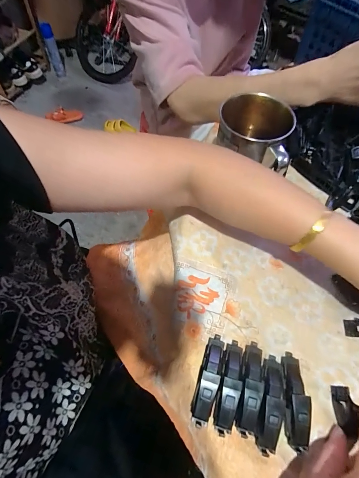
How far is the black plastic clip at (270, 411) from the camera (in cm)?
25.4
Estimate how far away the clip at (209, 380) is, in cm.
26.4
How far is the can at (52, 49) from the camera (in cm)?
149.6
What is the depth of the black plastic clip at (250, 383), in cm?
26.0
